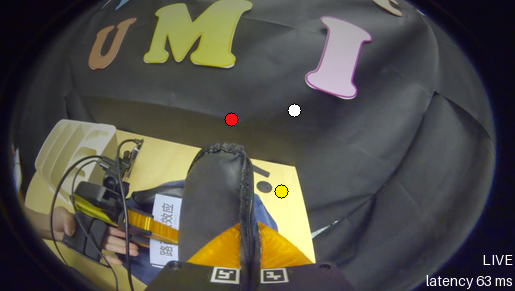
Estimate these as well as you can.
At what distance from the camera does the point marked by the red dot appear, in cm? 54 centimeters
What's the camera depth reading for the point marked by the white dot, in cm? 50 centimeters
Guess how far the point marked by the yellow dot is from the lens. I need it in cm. 55 centimeters
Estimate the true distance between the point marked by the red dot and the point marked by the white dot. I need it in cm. 21 centimeters
